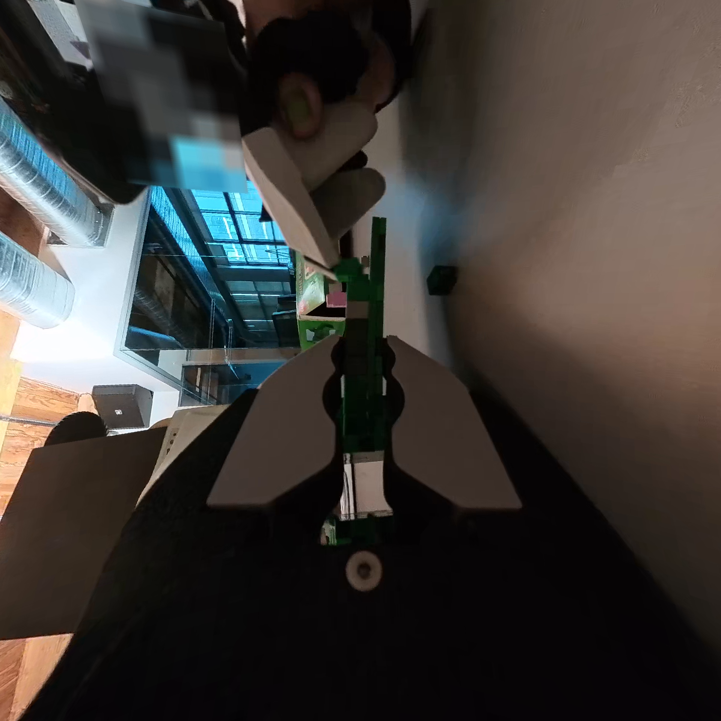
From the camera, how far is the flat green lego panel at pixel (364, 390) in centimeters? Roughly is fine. 13
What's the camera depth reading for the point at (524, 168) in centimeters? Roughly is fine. 8
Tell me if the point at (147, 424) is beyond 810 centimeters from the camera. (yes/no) No
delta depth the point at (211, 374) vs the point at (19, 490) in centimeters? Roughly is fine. 378
